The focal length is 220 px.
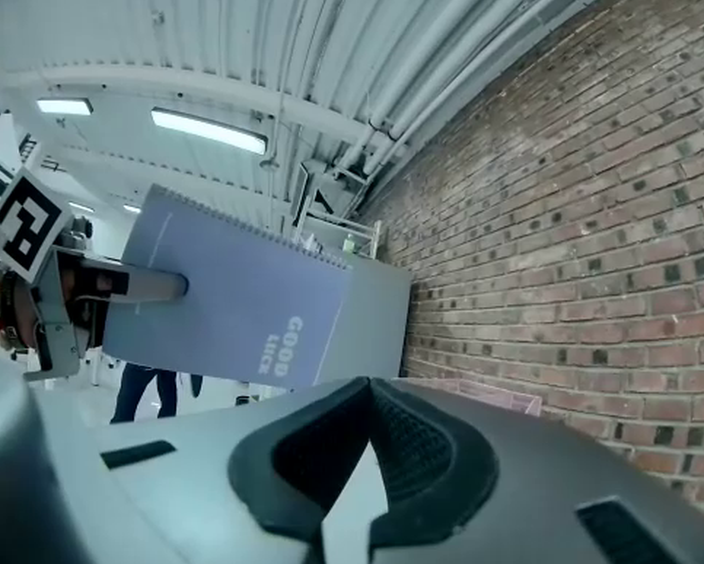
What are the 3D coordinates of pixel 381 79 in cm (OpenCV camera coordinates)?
(18.7, -149.3, 124.4)

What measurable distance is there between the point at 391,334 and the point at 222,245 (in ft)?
2.96

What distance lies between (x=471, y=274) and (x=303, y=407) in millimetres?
881

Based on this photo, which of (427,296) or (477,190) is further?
(427,296)

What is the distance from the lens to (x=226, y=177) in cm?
289.4

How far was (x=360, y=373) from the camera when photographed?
94.0cm

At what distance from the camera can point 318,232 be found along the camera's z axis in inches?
65.54

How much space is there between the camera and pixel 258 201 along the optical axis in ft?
11.07

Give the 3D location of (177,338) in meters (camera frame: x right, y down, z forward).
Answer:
(-0.196, 0.066, 0.213)

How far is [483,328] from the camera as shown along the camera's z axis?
2.297ft

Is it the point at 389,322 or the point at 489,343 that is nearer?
the point at 489,343

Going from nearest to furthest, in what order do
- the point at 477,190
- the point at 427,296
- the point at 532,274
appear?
the point at 532,274
the point at 477,190
the point at 427,296

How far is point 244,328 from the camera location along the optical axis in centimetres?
24.5

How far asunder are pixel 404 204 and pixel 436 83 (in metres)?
0.82

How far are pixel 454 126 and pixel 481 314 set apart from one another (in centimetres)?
116.1

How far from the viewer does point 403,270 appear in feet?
3.56

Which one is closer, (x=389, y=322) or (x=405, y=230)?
(x=389, y=322)

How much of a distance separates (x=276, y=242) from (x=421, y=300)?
94.8 centimetres

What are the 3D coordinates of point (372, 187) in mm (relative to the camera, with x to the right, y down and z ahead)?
(221, -1070, 2344)

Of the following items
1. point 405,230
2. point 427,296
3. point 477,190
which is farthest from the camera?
point 405,230

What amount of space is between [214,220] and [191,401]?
2777 mm

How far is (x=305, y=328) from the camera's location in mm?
274

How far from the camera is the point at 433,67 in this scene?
2.829 feet
